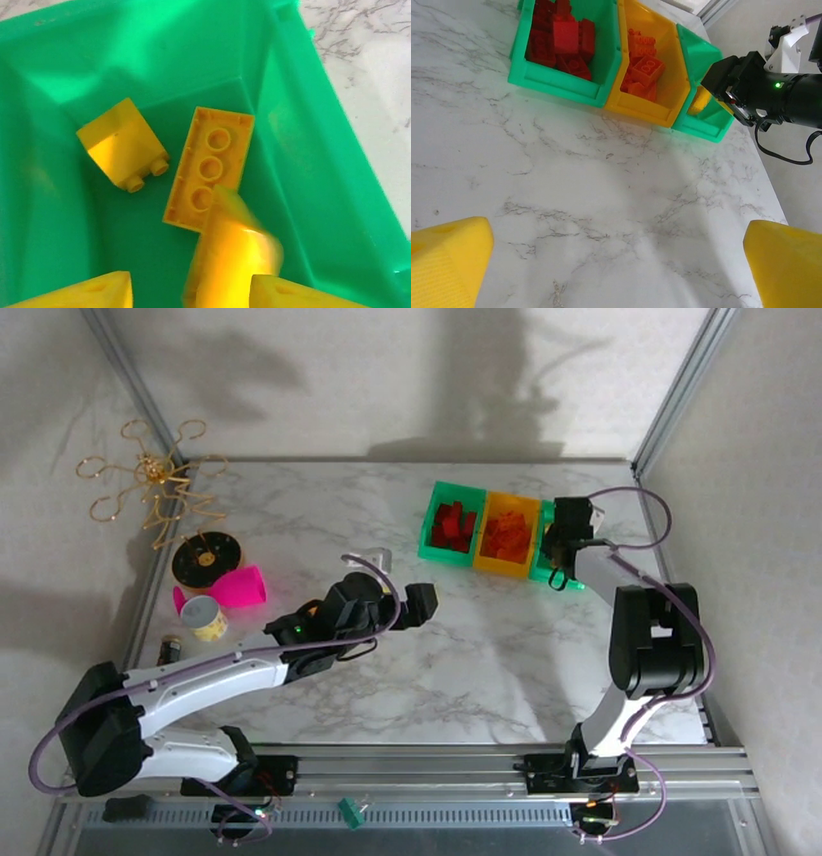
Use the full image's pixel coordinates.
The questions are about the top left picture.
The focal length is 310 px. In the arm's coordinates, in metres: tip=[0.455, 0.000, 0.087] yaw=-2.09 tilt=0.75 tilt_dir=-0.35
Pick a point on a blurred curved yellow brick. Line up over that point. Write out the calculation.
Blurred curved yellow brick: at (230, 286)
Spot straight below the gripper: (201, 285)
Gap right in the picture ≈ 0.012 m
Gap up in the picture ≈ 0.000 m
Picture right, in the arm's axes = (cos(yaw), sin(yaw)) = (cos(-2.09), sin(-2.09)) = (-0.496, -0.868)
Picture up, in the arm's axes = (-sin(yaw), cos(yaw)) = (0.868, -0.496)
Move = gap right · picture right + gap up · picture up = 0.012 · (-0.496, -0.868) + 0.000 · (0.868, -0.496) = (-0.006, -0.010) m
New position = tip + move = (0.455, 0.000) + (-0.006, -0.010) = (0.449, -0.010) m
Distance to move = √((-0.006)² + (-0.010)²) = 0.012 m
Lined up already (within 0.02 m)? 0.012 < 0.02, so yes
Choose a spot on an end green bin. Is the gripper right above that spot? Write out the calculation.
End green bin: at (317, 134)
Spot straight below the gripper: (201, 285)
Gap right in the picture ≈ 0.040 m
Gap up in the picture ≈ 0.046 m
Picture right, in the arm's axes = (cos(yaw), sin(yaw)) = (cos(-2.09), sin(-2.09)) = (-0.496, -0.868)
Picture up, in the arm's axes = (-sin(yaw), cos(yaw)) = (0.868, -0.496)
Move = gap right · picture right + gap up · picture up = 0.040 · (-0.496, -0.868) + 0.046 · (0.868, -0.496) = (0.020, -0.058) m
New position = tip + move = (0.455, 0.000) + (0.020, -0.058) = (0.475, -0.058) m
Distance to move = √(0.020² + (-0.058)²) = 0.061 m
Lined up (within 0.02 m)? 0.061 ≥ 0.02, so no
